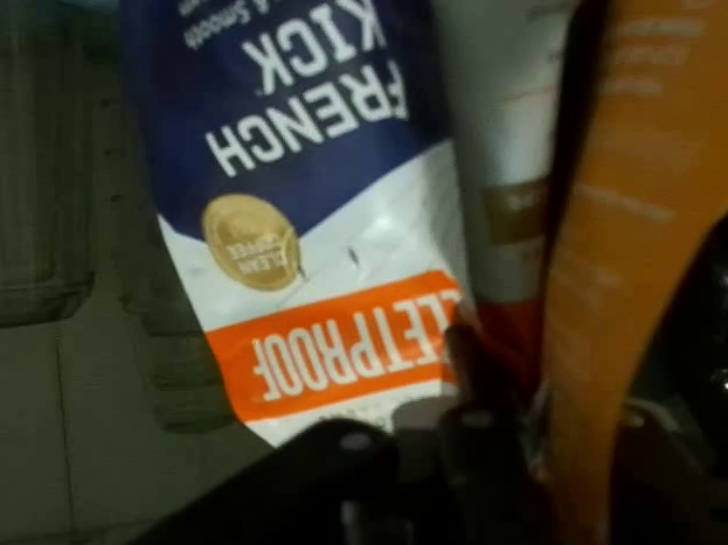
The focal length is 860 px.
(1) Find the distance between the point at (189, 336) and the camera. Report lengths in inches.
Solution: 18.0 inches
(2) what is distance of the point at (341, 517) to the camera
Report lengths in inches.
Solution: 4.4 inches
(3) Verify: the point at (166, 419) has smaller depth from the camera than the point at (55, 311). True or false?
Solution: false
(4) So how far is the point at (55, 311) from the point at (14, 251), in inches?
Solution: 1.2 inches
